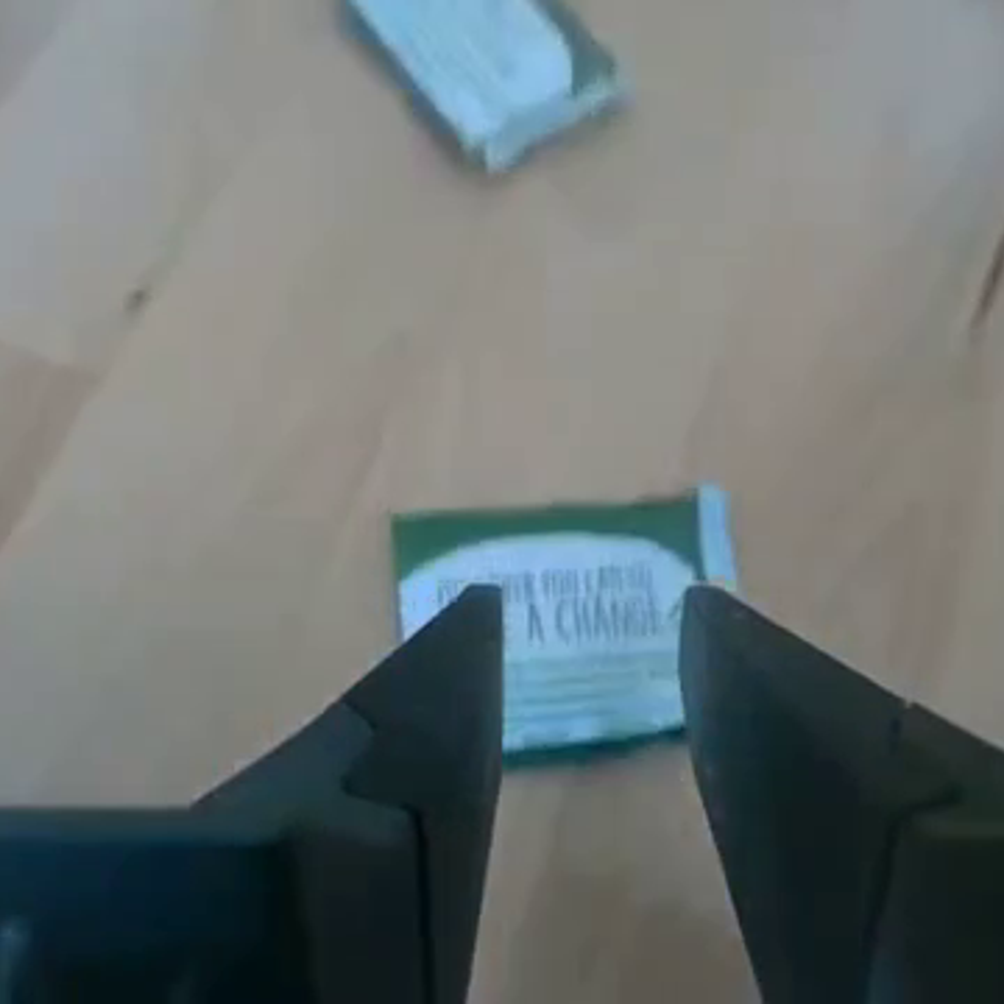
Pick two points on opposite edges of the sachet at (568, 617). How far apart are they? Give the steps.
Real size ≈ 3.8 cm
Opposite edges: (558, 505), (581, 758)
Apparent size = √((581 - 558)² + (758 - 505)²) = 254 px
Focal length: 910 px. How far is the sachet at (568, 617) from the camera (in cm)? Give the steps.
Depth = focal length · real size / apparent size = 910 · 3.8 / 254 = 13.6 cm
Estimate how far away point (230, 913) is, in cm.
3.4
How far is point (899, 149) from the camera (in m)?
0.174
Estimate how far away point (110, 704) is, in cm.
12.8
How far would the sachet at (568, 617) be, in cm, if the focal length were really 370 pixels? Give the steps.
Depth = focal length · real size / apparent size = 370 · 3.8 / 254 = 5.5 cm
